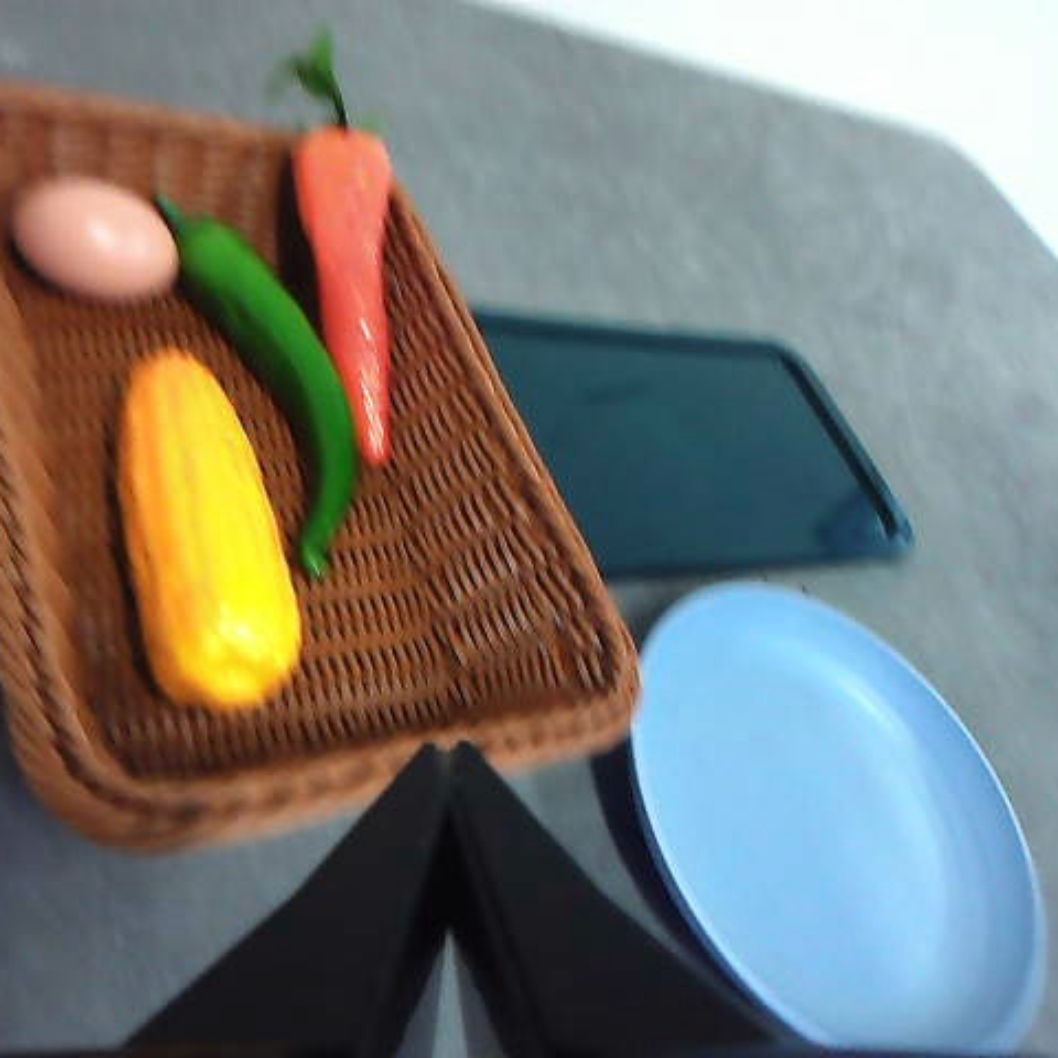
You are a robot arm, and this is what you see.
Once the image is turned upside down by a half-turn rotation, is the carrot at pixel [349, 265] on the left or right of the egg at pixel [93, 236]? left
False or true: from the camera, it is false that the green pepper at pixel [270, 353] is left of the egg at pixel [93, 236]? true
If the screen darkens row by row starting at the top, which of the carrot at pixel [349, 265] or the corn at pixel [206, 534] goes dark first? the carrot
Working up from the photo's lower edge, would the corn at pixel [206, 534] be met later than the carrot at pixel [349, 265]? no
